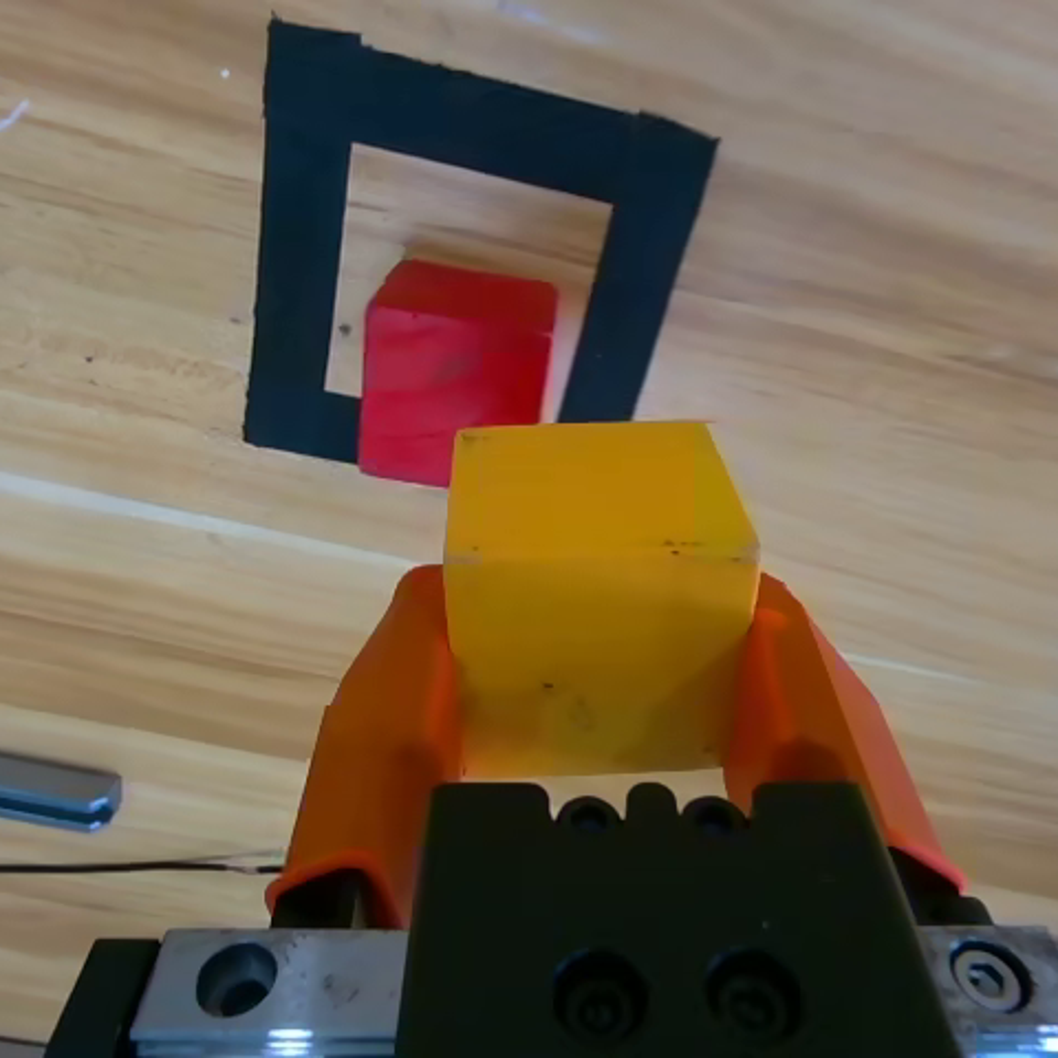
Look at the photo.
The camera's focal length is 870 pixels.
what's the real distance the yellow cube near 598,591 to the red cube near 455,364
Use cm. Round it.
Around 8 centimeters.

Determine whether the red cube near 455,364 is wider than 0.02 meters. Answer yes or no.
yes

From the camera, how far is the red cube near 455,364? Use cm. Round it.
Depth: 18 centimeters.

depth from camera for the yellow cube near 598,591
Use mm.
It's about 117 millimeters away.

